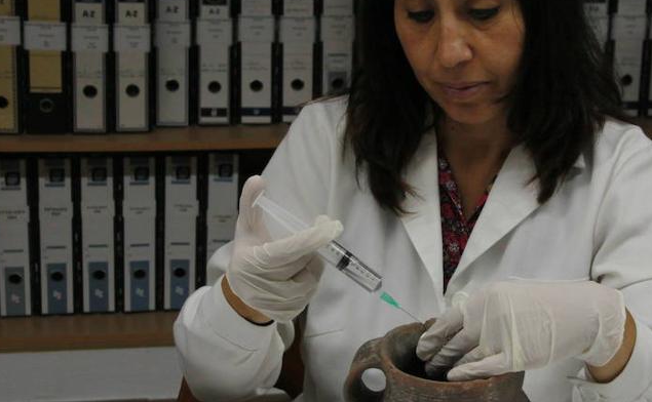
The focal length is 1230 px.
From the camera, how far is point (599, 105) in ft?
4.98

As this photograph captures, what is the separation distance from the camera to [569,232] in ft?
4.83

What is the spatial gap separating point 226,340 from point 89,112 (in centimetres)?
144

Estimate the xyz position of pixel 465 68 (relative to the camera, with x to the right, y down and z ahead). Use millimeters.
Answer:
(156, -149, 1367)

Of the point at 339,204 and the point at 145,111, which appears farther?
the point at 145,111

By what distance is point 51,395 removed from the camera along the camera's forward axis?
2.81 m

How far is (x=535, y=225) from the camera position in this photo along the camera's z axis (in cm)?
148

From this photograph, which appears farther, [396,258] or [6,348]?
[6,348]

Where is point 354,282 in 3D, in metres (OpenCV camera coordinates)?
(0.03, 0.10, 1.48)

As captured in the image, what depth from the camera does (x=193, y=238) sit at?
2.79m

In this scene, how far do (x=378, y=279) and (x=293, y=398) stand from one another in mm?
289

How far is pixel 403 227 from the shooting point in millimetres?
1517

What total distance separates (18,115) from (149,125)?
0.27 meters

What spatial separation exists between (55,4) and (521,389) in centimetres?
182

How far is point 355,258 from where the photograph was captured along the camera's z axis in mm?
1316

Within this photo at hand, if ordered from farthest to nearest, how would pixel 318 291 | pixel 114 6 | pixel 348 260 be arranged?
pixel 114 6 > pixel 318 291 > pixel 348 260

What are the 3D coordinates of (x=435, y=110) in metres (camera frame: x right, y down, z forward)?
(0.14, -0.12, 1.55)

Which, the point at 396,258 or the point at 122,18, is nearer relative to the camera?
the point at 396,258

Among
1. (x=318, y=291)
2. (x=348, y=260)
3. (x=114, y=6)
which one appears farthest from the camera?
(x=114, y=6)

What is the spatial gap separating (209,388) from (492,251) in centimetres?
37

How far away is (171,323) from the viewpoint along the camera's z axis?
9.16 ft

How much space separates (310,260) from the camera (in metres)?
1.23

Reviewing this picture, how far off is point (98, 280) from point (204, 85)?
506mm
